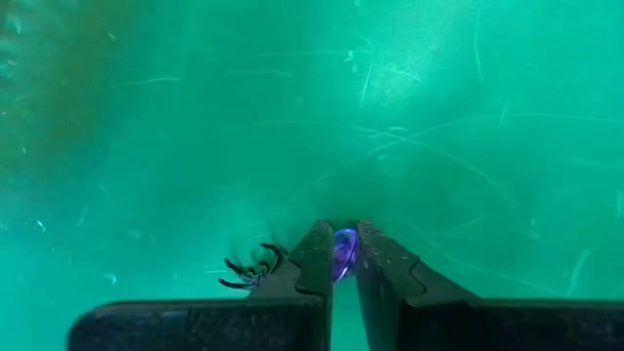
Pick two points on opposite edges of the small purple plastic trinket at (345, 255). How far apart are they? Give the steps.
Actual span ≈ 1.5 cm
Edge pixels: (345, 228), (345, 275)
Span in pixels = 275 − 228 = 47 px
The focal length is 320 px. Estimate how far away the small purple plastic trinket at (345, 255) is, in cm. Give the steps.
Depth = focal length × actual span / span in pixels = 320 × 1.5 / 47 = 10.2 cm
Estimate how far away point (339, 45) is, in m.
0.083
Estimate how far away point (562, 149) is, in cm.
9.5
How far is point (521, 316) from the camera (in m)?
0.035
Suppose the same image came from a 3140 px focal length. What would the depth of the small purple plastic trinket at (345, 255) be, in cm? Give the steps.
Depth = focal length × actual span / span in pixels = 3140 × 1.5 / 47 = 100.2 cm
